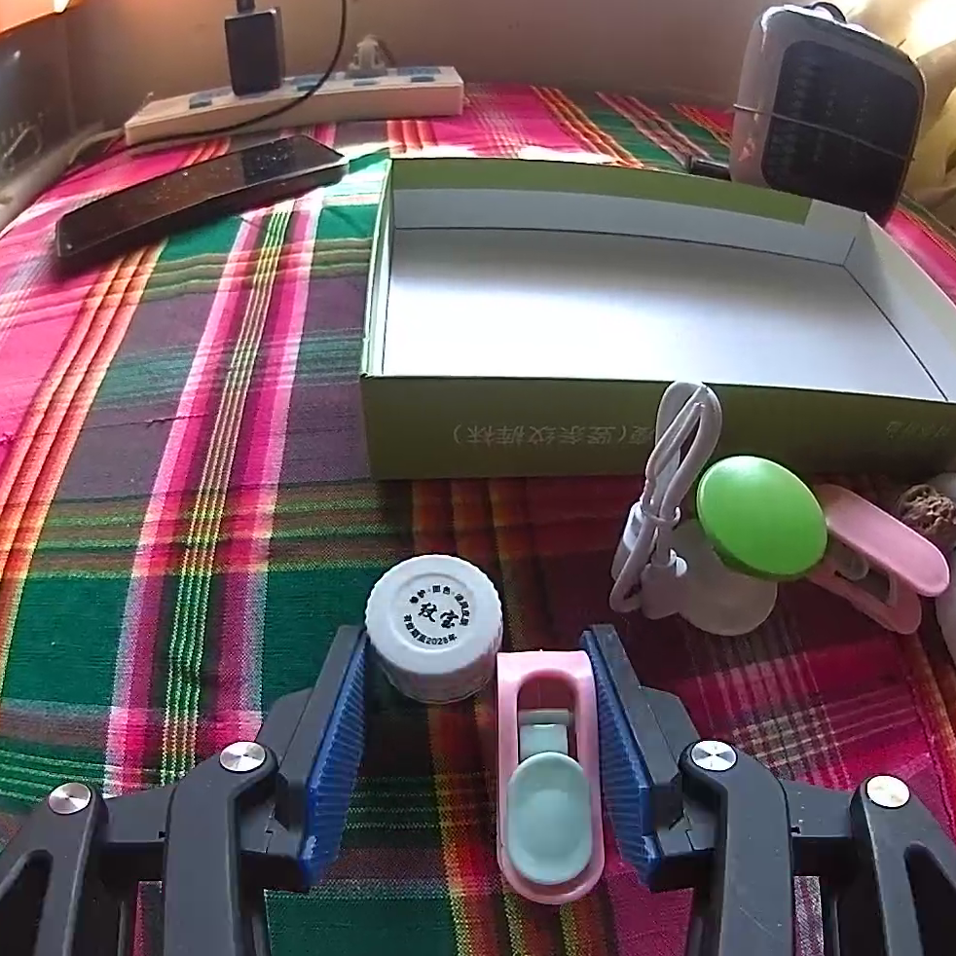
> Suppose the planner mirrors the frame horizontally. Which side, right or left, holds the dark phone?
right
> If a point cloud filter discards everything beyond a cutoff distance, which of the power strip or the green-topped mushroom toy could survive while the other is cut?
the green-topped mushroom toy
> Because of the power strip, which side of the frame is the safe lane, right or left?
right
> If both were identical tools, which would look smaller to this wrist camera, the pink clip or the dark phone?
the dark phone
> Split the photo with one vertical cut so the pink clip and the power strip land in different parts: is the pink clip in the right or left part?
right
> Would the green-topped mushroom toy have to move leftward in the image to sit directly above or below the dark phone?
yes
